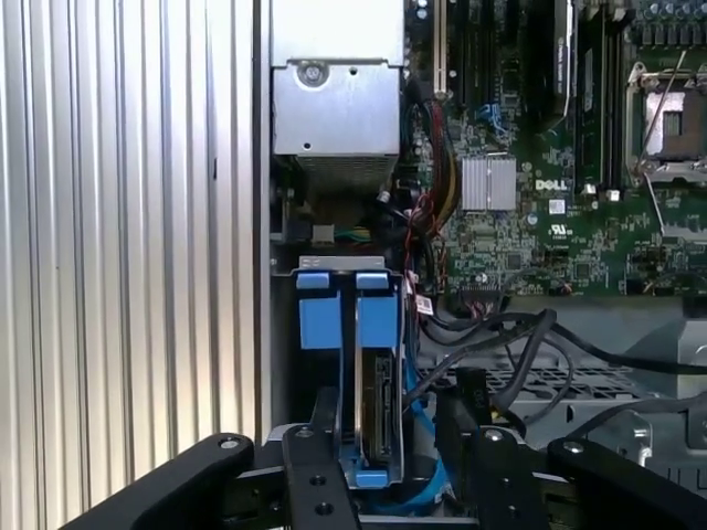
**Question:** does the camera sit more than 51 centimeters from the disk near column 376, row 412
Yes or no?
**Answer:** no

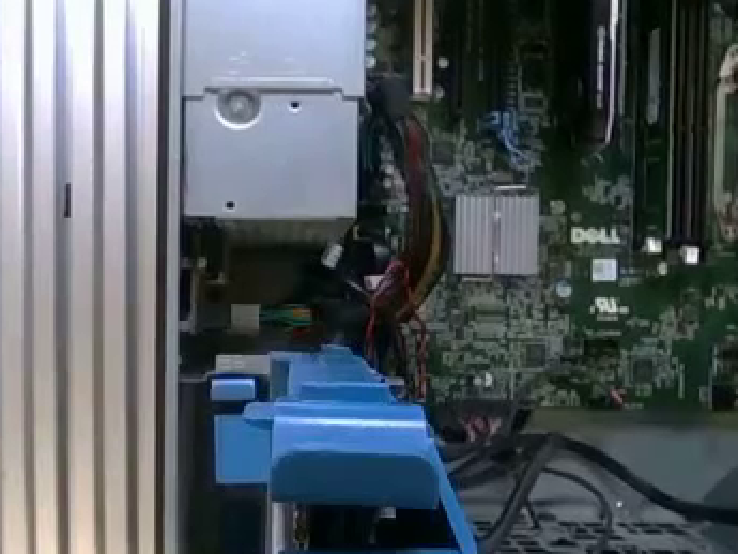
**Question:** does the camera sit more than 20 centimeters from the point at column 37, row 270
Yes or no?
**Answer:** yes

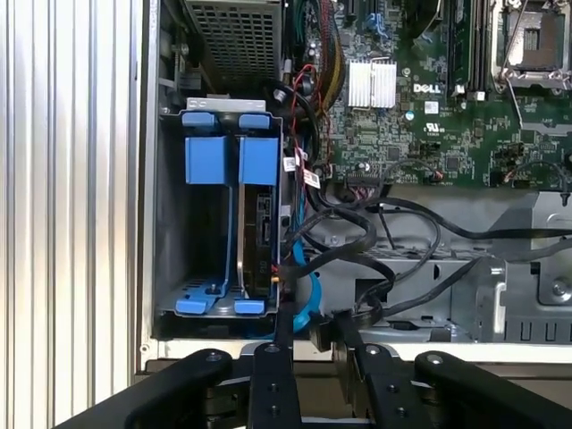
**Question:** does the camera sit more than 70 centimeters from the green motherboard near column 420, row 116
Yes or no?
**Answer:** no

